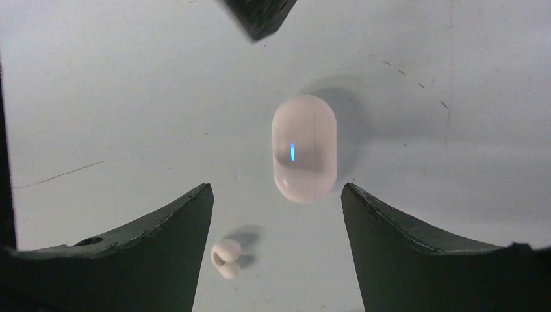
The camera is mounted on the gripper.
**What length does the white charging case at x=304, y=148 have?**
About 7.3 centimetres.

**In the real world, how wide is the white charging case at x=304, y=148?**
About 4.3 centimetres.

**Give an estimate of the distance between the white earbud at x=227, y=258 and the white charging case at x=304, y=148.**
About 9.2 centimetres.

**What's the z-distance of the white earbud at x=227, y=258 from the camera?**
About 19.2 centimetres.

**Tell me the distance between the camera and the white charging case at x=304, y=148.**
About 18.7 centimetres.

